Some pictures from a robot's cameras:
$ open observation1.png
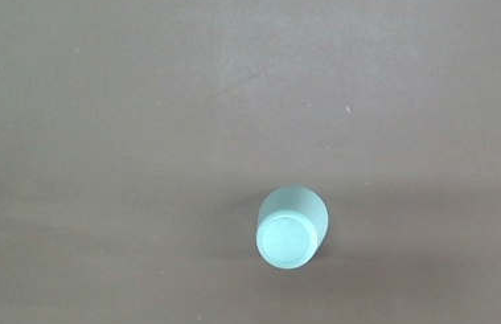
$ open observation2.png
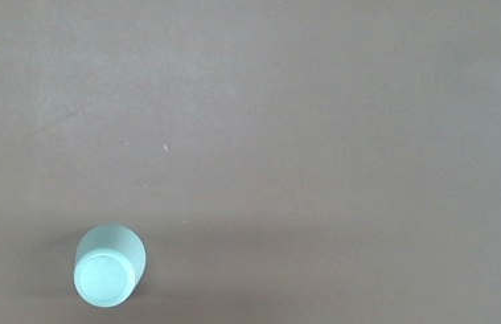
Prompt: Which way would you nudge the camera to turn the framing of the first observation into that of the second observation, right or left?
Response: right

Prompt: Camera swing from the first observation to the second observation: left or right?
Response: right

